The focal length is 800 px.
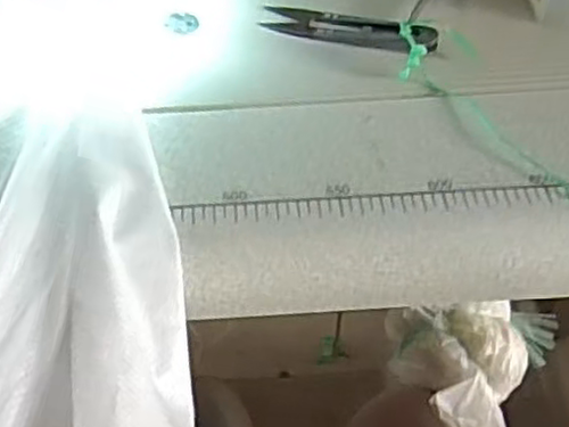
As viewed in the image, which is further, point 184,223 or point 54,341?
point 184,223

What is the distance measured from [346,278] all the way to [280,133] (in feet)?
0.275

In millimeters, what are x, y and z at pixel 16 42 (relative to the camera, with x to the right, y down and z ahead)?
(-140, -90, 411)

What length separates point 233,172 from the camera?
15.28 inches

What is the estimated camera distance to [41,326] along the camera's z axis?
32.3 centimetres

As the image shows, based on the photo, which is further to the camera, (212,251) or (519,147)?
(519,147)

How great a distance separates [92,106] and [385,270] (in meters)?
0.168

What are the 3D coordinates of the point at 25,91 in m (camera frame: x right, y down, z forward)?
(-0.131, -0.062, 0.398)

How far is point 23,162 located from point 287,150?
0.127 m

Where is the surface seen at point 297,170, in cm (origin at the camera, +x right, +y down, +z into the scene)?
(0.6, -2.1, 39.1)

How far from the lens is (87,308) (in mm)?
322

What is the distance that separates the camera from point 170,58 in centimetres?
43.8

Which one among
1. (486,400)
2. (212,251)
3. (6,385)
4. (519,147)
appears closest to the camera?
(6,385)

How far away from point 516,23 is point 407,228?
168 millimetres

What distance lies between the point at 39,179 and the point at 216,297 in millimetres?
98

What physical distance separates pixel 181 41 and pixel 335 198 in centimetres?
13.9

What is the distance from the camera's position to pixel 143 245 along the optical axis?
352mm

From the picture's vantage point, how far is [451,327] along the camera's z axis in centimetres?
54.5

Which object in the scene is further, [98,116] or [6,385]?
[98,116]

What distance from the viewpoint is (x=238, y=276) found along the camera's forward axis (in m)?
0.366

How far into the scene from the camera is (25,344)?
31.5cm

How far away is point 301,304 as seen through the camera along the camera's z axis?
375 mm

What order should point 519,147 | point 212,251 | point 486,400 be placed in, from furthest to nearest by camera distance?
point 486,400 → point 519,147 → point 212,251
